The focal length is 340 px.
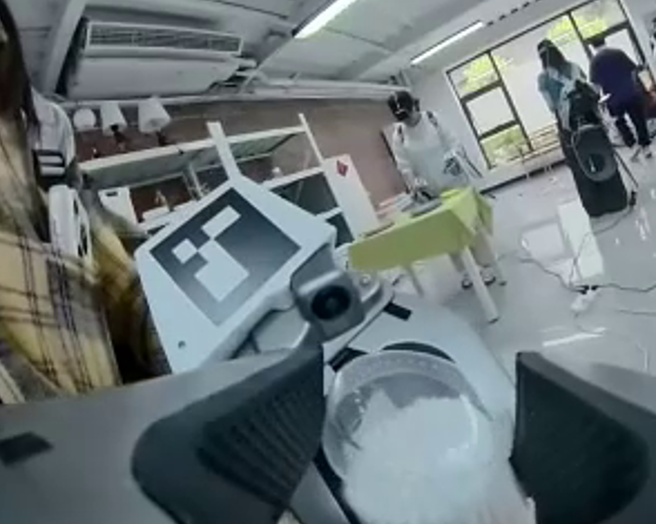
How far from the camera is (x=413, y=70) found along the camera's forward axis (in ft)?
15.00

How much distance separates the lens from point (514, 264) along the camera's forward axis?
2478 millimetres

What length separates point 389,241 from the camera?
2.06m

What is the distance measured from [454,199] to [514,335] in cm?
87.3

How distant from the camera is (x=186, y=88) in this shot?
9.177ft

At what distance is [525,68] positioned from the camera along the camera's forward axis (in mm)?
3622

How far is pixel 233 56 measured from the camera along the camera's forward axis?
101.80 inches

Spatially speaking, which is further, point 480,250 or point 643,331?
point 480,250

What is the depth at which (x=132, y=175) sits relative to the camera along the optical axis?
7.322 feet

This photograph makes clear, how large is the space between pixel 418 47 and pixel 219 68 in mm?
2886

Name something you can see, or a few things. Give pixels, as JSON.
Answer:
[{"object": "clear lid", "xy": [387, 391]}]

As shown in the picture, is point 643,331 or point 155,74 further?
point 155,74

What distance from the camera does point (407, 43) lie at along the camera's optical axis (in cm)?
374.8

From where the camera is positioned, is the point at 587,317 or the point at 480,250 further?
the point at 480,250

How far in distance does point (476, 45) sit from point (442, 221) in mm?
3838

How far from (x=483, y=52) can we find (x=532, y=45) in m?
0.74

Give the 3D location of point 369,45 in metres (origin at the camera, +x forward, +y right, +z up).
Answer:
(3.879, 0.424, 2.839)

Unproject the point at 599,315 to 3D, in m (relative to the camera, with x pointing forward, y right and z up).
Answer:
(1.376, 1.329, -0.340)
